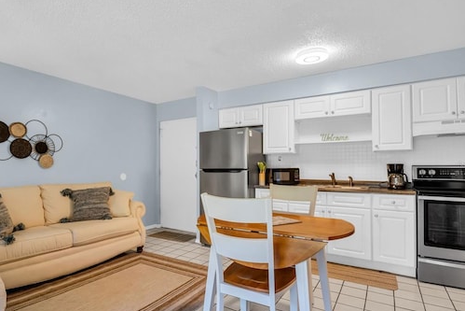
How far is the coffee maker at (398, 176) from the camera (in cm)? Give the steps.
Endpoints: (397, 163), (397, 189)
Actual size ≈ 30.8 cm
Size in the image = 189 - 163 = 26 px
Focal length ≈ 280 px
Distance from the camera = focal length * actual size / size in the image = 280 * 30.8 / 26 = 331.7 cm
